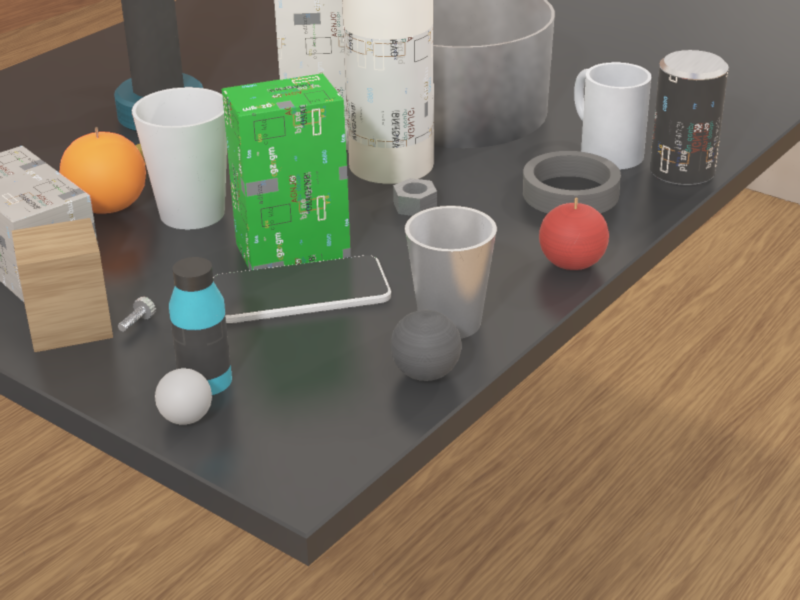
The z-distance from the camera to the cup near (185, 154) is 4.1 ft.
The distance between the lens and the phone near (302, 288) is 3.9 ft.
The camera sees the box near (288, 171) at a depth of 3.8 ft.
